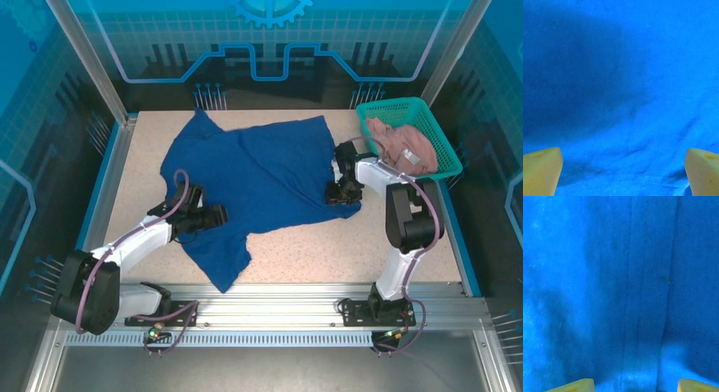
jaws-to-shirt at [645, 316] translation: 0 in to the right / 1 in up / 1 in forward
